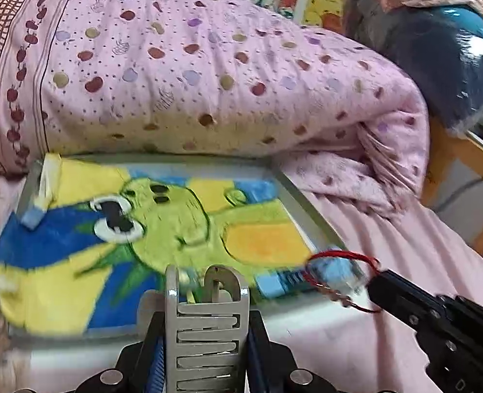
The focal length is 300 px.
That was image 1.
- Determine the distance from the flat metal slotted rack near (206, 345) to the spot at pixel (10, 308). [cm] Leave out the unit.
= 16.2
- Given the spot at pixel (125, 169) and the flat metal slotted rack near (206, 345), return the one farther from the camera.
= spot at pixel (125, 169)
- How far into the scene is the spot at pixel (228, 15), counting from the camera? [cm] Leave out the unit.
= 37.9
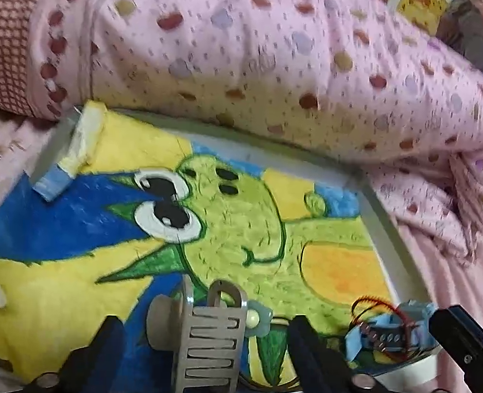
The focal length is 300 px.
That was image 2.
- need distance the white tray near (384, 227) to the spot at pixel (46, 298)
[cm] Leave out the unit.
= 33.6
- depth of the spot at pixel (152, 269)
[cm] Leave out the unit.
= 19.1
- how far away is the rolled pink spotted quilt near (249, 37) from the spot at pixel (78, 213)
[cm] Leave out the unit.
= 19.4
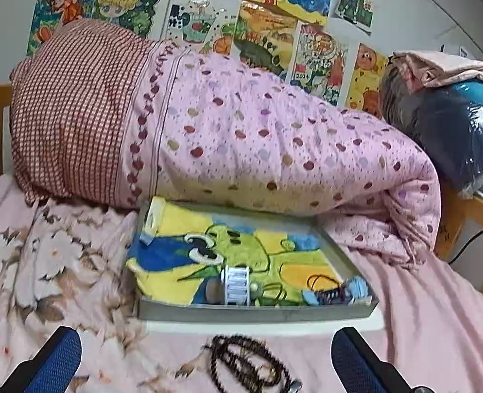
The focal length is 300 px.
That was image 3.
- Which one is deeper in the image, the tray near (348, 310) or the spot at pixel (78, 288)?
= tray near (348, 310)
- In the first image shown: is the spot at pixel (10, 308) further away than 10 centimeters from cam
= Yes
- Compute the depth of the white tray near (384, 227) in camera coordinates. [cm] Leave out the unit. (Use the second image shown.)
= 32.1
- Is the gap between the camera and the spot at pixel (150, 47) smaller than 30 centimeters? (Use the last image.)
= No
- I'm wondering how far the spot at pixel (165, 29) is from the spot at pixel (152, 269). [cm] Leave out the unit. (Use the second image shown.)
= 18.6
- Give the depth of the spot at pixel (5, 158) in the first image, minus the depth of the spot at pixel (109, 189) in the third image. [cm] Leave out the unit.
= -18.8
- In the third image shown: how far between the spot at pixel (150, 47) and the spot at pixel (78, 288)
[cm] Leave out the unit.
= 48.3
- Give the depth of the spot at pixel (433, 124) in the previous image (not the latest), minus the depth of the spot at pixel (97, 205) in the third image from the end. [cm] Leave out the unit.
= -5.3
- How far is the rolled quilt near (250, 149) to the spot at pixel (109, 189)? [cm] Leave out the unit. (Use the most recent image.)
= 24.4
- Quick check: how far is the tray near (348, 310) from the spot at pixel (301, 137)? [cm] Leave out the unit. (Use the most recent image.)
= 30.1
